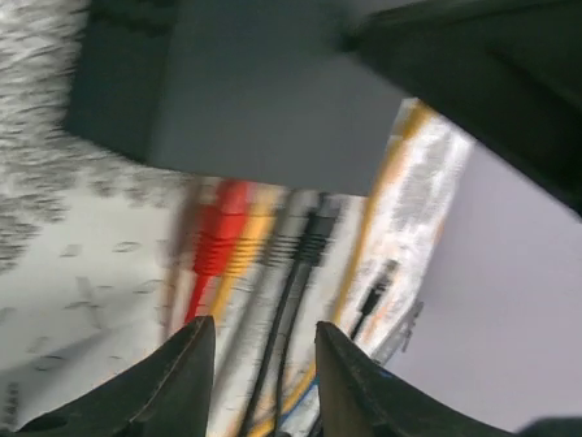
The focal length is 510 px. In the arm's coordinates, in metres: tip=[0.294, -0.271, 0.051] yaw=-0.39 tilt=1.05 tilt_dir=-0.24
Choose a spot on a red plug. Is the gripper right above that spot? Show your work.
Red plug: at (224, 216)
Spot straight below the gripper: (169, 289)
Offset right in the image ≈ 0.012 m
Offset up in the image ≈ 0.026 m
Image right, in the arm's axes = (cos(yaw), sin(yaw)) = (cos(-0.39), sin(-0.39)) = (0.925, -0.380)
Image up, in the arm's axes = (-sin(yaw), cos(yaw)) = (0.380, 0.925)
Move = offset right * image right + offset up * image up = 0.012 * (0.925, -0.380) + 0.026 * (0.380, 0.925) = (0.021, 0.019) m
Target = tip + move = (0.294, -0.271) + (0.021, 0.019) = (0.315, -0.252) m
Distance to move = sqrt(0.021^2 + 0.019^2) = 0.028 m
Lined up (within 0.02 m)? 0.028 >= 0.02, so no
